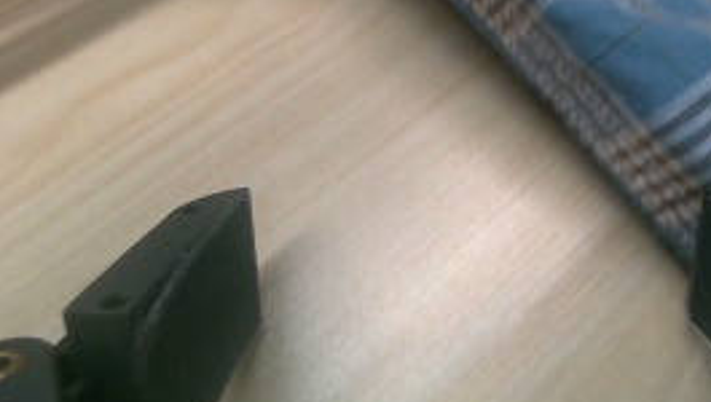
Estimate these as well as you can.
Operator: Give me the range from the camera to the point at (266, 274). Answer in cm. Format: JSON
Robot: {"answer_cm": 11.2}
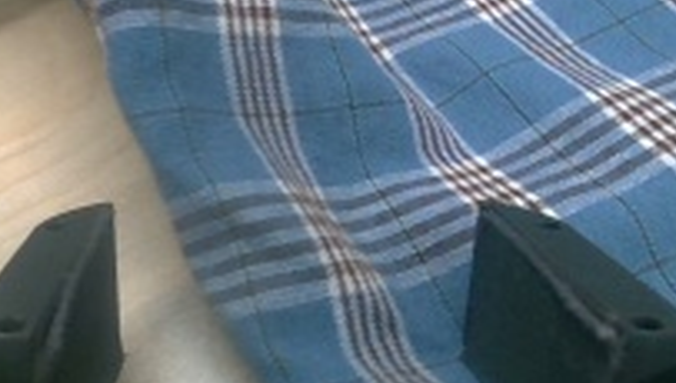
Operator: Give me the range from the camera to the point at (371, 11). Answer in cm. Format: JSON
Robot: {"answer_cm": 15.8}
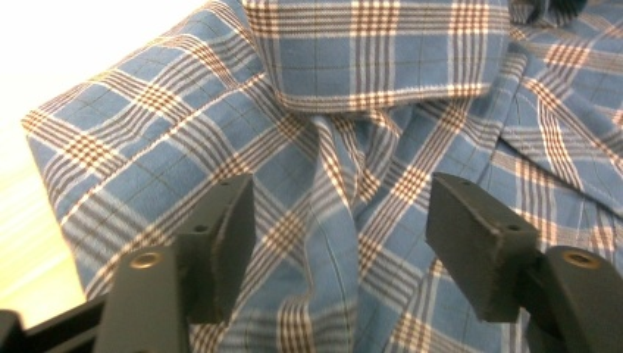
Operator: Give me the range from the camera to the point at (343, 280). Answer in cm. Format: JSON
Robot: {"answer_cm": 12.4}
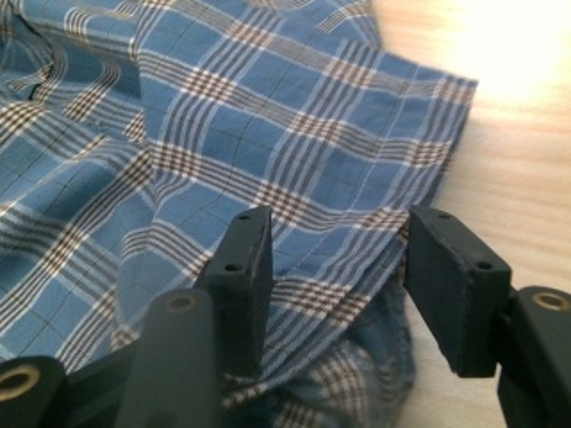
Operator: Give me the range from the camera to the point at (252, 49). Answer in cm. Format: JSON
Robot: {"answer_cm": 17.2}
